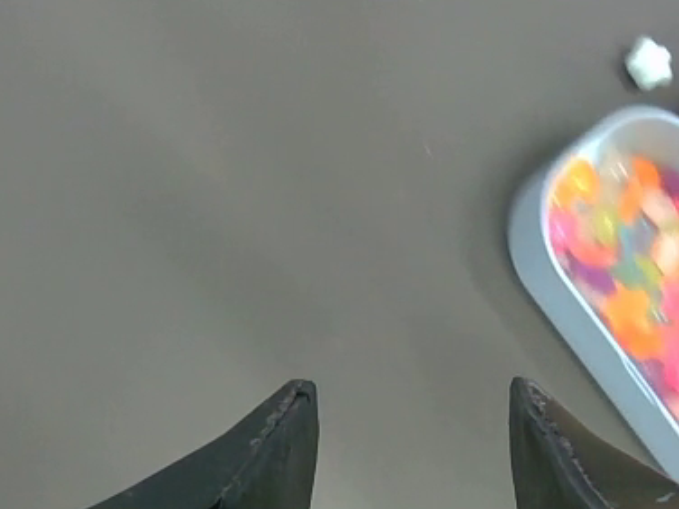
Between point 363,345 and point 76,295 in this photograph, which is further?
point 363,345

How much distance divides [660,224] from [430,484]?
164 mm

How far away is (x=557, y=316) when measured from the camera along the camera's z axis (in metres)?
0.31

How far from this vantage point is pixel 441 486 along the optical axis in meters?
0.30

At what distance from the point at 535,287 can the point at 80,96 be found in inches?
8.23

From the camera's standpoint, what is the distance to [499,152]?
0.34 m

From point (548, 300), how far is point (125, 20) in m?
0.22

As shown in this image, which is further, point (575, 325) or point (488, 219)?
point (488, 219)

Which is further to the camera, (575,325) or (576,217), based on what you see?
(576,217)

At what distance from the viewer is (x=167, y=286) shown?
0.29m

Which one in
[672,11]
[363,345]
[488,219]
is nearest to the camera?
[363,345]

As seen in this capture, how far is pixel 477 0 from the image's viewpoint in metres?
0.35

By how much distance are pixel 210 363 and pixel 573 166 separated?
0.19m

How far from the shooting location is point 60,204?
29.2cm

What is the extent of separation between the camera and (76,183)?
29.5 centimetres

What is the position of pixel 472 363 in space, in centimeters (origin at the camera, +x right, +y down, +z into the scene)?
(6.1, 5.0, 31.7)

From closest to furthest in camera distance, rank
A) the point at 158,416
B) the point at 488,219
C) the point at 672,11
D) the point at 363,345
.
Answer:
1. the point at 158,416
2. the point at 363,345
3. the point at 488,219
4. the point at 672,11

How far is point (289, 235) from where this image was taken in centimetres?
31.0

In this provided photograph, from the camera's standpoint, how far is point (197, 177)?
0.31 metres

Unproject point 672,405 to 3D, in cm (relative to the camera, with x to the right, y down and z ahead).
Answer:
(15.7, 7.1, 31.5)

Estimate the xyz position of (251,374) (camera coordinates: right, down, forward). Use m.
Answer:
(-0.036, 0.050, 0.297)

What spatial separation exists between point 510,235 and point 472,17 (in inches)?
4.33

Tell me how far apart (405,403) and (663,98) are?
21.2 cm
